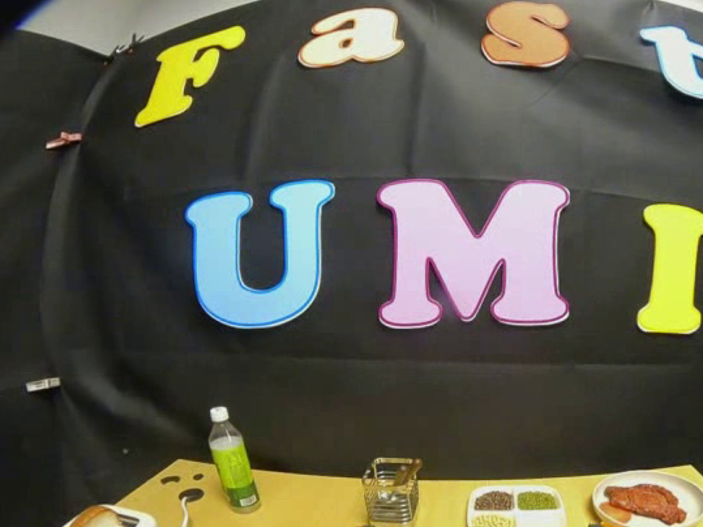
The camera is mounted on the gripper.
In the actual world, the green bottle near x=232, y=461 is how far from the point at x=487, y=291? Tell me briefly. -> Close to 56.6 cm.
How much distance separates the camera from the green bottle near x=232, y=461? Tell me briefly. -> The depth is 63.2 cm.
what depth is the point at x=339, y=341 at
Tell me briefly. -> Close to 81.0 cm.
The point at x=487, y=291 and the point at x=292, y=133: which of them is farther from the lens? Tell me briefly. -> Farther: the point at x=292, y=133
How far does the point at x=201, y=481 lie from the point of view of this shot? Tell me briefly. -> Its depth is about 75.6 cm.
